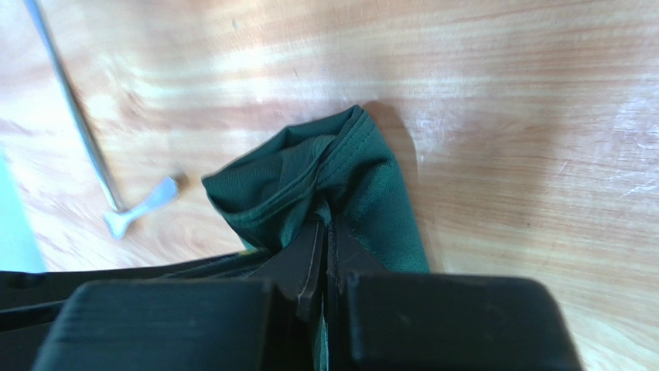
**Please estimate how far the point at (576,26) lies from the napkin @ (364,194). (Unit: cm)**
Somewhere around 8.5 cm.

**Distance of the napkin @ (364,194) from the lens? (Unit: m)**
0.135 m from the camera.

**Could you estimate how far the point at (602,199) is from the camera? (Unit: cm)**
Roughly 10.3 cm.

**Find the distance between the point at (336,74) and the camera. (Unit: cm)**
Maybe 14.2 cm.

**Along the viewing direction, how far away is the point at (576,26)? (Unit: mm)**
I'd estimate 94 mm.

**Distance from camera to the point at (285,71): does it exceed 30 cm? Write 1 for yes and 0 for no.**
0

